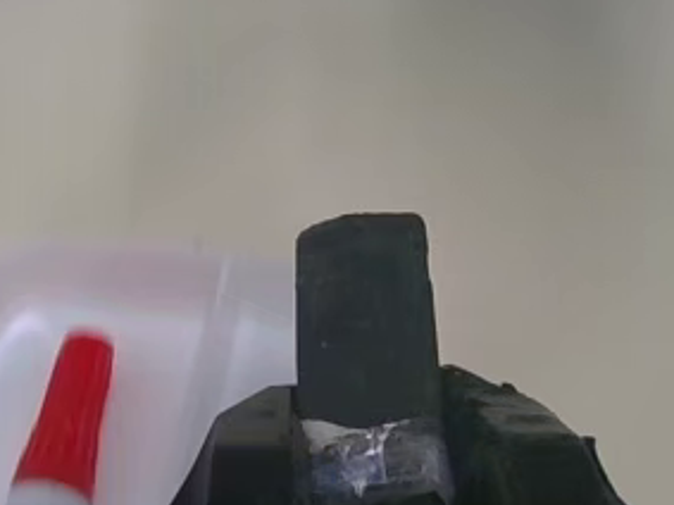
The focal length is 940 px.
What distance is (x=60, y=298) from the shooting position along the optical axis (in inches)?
7.43

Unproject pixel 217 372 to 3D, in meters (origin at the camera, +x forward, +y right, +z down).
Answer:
(0.178, -0.023, 0.023)

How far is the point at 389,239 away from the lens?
0.10 m

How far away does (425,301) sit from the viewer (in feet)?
0.32

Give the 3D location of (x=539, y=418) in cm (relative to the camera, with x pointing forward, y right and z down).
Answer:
(8.5, 1.8, 1.5)

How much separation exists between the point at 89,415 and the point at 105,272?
3.6cm

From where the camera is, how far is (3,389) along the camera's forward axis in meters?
0.18

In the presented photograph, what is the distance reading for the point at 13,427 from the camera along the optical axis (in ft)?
0.56

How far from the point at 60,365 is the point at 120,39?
0.326 ft

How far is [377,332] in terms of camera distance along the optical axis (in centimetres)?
9.4

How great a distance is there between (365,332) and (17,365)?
0.354 feet

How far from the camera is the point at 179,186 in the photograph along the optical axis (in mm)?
209

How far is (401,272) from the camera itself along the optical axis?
3.90 inches

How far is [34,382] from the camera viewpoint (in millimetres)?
177

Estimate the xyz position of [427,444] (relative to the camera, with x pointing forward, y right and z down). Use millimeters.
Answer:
(84, 8, 17)
